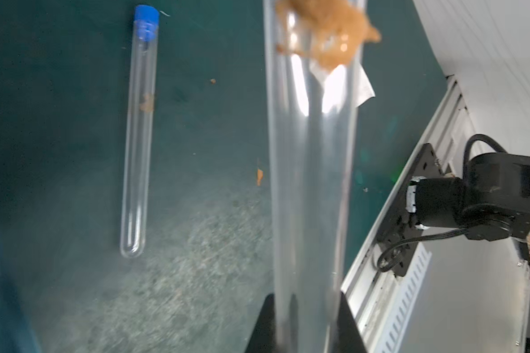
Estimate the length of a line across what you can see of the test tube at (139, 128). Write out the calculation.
Real size ~ 16.0 cm
Edge pixels: (131, 256), (147, 5)
Apparent size = sqrt((147 - 131)**2 + (256 - 5)**2) = 252 px
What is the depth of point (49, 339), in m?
0.164
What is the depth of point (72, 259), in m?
0.175
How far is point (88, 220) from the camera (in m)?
0.182
